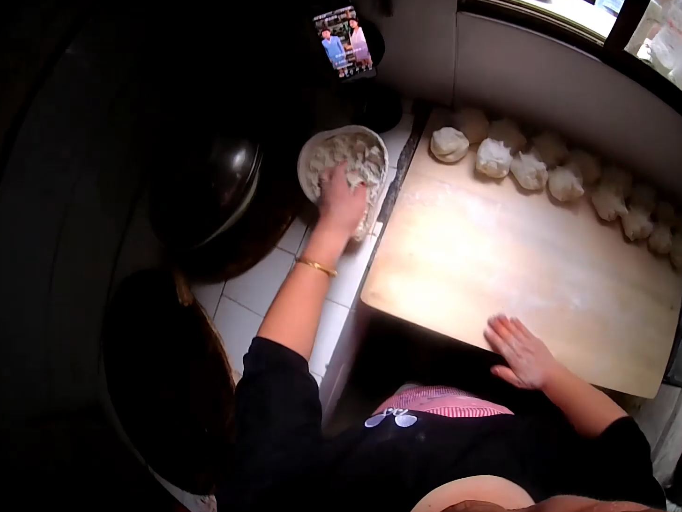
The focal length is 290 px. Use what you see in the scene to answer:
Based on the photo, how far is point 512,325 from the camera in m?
0.448

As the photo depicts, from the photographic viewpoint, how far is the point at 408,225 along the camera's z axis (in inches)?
21.52

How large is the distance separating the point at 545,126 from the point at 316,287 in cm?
57.1

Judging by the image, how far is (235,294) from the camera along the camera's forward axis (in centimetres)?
63.5

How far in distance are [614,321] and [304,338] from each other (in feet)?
2.102

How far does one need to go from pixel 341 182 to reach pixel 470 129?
1.086 feet

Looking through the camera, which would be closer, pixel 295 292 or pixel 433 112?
pixel 295 292

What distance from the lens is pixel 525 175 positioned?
467mm

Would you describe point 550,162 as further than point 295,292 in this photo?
Yes

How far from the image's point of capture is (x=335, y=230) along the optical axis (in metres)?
0.401

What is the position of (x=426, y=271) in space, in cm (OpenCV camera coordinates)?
(15.8, 2.9, 52.0)

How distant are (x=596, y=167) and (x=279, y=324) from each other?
68.1 centimetres

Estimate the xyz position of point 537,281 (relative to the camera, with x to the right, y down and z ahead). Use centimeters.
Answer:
(37.3, 4.9, 45.7)

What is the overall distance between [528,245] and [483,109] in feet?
1.014

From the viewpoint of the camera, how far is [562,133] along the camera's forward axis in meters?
0.445

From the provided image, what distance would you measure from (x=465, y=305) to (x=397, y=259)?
15.6cm

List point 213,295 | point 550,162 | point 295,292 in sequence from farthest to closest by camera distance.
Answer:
point 213,295, point 550,162, point 295,292

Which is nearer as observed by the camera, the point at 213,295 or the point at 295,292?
the point at 295,292

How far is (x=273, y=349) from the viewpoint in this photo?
0.342 metres

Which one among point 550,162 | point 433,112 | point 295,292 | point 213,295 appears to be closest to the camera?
point 295,292

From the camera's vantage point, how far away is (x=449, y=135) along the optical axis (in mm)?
508

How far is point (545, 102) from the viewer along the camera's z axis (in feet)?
1.565

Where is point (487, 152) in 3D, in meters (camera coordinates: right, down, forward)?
(0.276, -0.201, 0.477)
